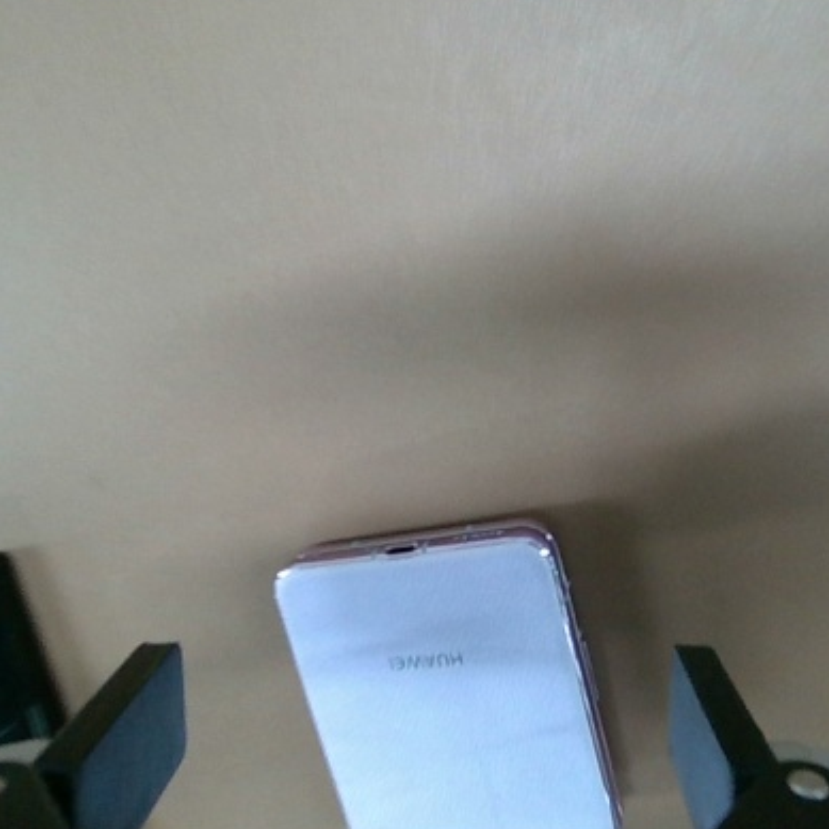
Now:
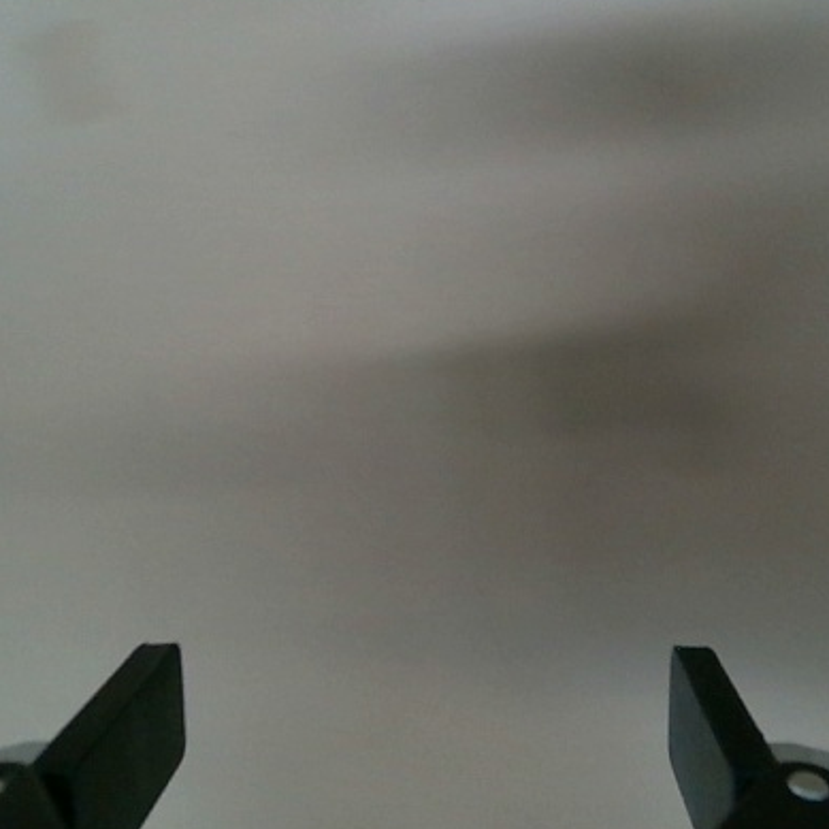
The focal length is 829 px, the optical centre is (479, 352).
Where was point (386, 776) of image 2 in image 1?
out of view
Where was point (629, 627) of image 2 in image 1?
out of view
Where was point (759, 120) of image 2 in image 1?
out of view
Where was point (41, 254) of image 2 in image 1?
[727, 188]
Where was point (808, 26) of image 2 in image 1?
out of view
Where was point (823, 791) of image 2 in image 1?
on the gripper
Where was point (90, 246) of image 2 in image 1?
[824, 155]
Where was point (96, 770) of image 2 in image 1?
on the gripper
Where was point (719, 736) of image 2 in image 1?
on the gripper
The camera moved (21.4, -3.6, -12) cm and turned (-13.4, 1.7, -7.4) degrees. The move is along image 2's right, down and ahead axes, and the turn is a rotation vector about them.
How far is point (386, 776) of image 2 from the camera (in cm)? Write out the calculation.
In image 1: out of view, so can't triangulate
Depth by eye: about 37.6 cm
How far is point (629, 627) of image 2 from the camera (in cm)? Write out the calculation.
In image 1: out of view, so can't triangulate
Depth by eye: about 31.3 cm
